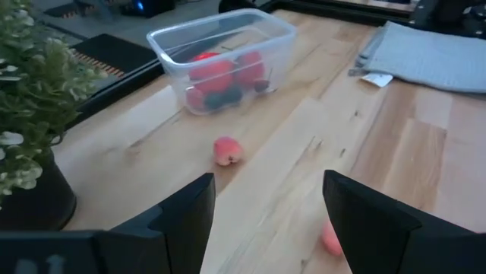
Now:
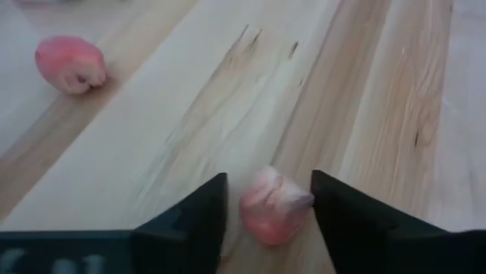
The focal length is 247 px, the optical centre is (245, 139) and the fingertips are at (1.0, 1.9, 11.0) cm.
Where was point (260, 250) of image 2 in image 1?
[325, 259]
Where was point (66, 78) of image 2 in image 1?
[225, 157]
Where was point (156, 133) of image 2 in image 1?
[265, 191]
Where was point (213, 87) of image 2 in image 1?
[296, 170]
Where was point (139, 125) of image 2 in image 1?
[256, 186]
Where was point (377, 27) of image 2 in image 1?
[395, 142]
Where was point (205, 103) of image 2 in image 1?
[292, 178]
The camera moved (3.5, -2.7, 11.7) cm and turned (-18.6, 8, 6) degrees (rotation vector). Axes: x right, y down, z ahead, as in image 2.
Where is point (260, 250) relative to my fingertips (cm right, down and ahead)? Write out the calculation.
Same point in image 1: (325, 259)
Lens distortion: small
With the camera's turn undone = (325, 259) rotated by (18.6, -8, -6) degrees = (290, 162)
Disparity in y = 162 − 250 = -88 px
Pixels from centre = 162 − 139 = 23 px
Depth = (focal length × move down − pixels from centre × move ahead) / disparity = (247 × (-2.7) − 23 × 11.7) / (-88) = (-666.9 − 269.1) / (-88) = -936 / (-88) = 10.6 cm
Right of the camera = (x − centre x) × depth / focal length = (260 − 245) × 10.6 / 247 = 0.6 cm
Down from the camera = (y − centre y) × depth / focal length = (250 − 139) × 10.6 / 247 = 4.8 cm
Offset = (right, down, depth) − fingertips = (0.6, 4.8, 10.6) − (1.0, 1.9, 11.0) = (-0.4, 2.9, -0.4) cm
Between the fingers? no
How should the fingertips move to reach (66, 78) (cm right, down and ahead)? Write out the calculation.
Same point in image 1: (225, 157)
Lens distortion: small
With the camera's turn undone = (225, 157) rotated by (18.6, -8, -6) degrees = (186, 79)
Disparity in x = 186 − 66 = 120 px
Pixels from centre = 186 − 245 = -59 px
Depth = (focal length × move right − pixels from centre × move ahead) / disparity = (247 × 3.5 − (-59) × 11.7) / 120 = (864.5 − (-690.3)) / 120 = 1554.8 / 120 = 13.0 cm
Right of the camera ≈ -9.6 cm
Down from the camera ≈ -3.2 cm
Offset = (right, down, depth) − fingertips = (-9.6, -3.2, 13.0) − (1.0, 1.9, 11.0) = (-10.6, -5.1, 2.0) cm
Between the fingers? no
